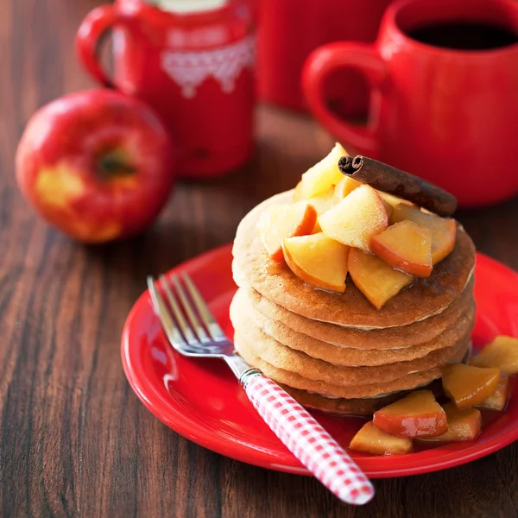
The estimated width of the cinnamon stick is 1 centimeter.
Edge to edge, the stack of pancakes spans 10 centimeters.
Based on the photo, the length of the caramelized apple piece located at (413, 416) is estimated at 3 centimeters.
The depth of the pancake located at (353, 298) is 52 centimeters.
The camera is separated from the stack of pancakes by 52 centimeters.
